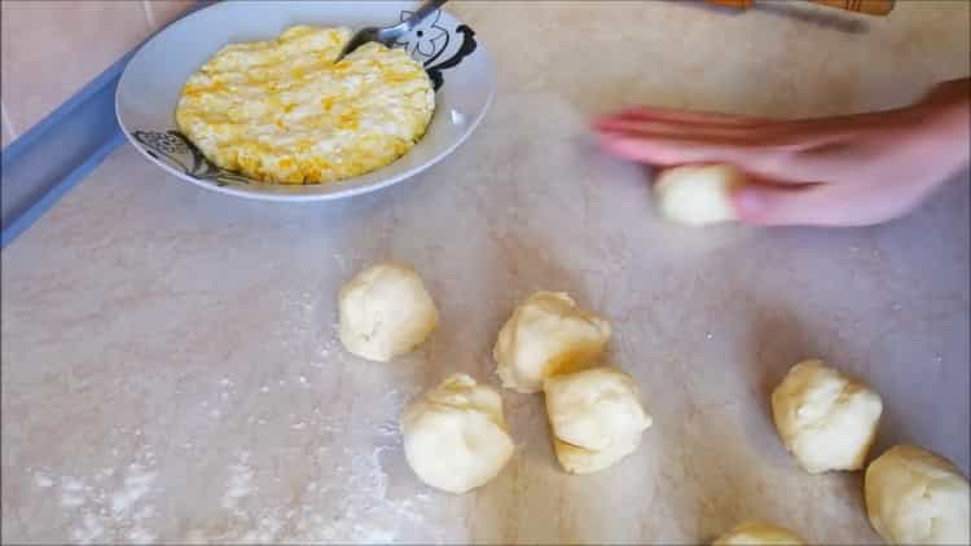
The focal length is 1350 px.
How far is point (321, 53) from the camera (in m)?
0.885
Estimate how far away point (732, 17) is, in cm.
101.3
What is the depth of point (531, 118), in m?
0.910
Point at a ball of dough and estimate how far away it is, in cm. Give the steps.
Pixel: (456, 435)
Opposite edges: (452, 492), (461, 374)
Apparent size = √((461 - 452)² + (492 - 374)²) = 118 px
Real size ≈ 6.1 cm
Distance = focal length · real size / apparent size = 1350 · 6.1 / 118 = 69.8 cm
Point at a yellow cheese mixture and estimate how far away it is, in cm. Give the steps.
Pixel: (306, 106)
Opposite edges: (176, 111), (433, 101)
Apparent size = √((433 - 176)² + (111 - 101)²) = 257 px
Real size ≈ 15.9 cm
Distance = focal length · real size / apparent size = 1350 · 15.9 / 257 = 83.5 cm
